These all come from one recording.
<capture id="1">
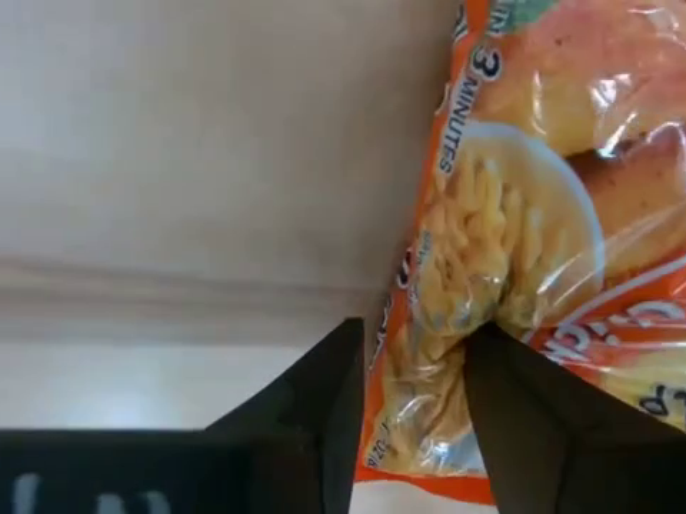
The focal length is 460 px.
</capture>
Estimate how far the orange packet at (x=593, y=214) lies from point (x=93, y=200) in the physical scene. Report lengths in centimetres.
10
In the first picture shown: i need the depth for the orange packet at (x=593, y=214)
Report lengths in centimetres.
9
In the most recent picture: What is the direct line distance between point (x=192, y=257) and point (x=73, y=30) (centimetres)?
4
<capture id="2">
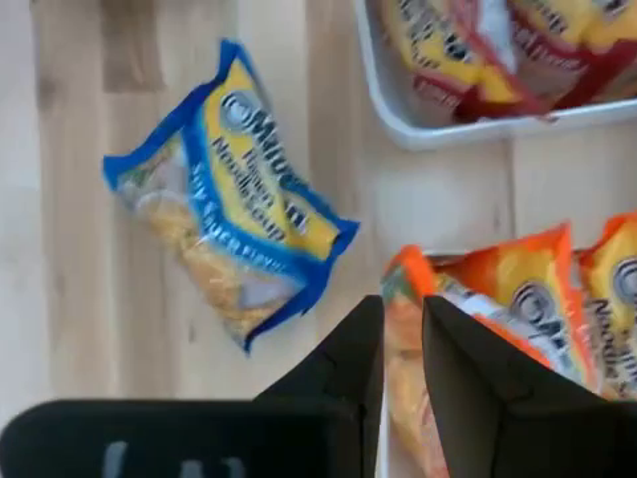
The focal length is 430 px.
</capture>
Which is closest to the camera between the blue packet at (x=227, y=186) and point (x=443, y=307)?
point (x=443, y=307)
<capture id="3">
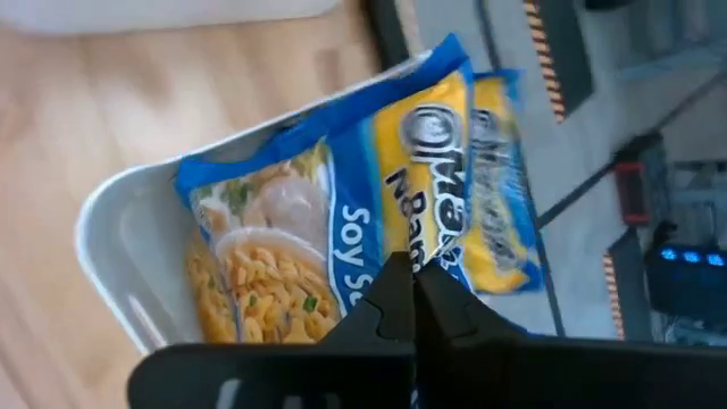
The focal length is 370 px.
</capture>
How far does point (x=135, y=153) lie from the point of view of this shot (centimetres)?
19
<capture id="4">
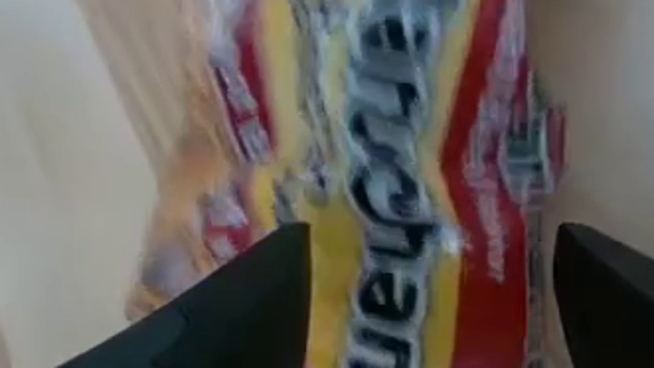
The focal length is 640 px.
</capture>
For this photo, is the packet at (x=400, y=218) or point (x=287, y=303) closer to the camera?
point (x=287, y=303)
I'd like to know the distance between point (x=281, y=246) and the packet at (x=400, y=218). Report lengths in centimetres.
3
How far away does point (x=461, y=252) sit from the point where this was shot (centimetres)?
11
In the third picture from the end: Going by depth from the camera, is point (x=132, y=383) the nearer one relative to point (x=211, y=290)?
No
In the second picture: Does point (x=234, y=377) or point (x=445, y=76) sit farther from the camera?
point (x=234, y=377)
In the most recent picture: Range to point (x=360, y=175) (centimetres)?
12
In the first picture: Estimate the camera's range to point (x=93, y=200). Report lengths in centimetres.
9
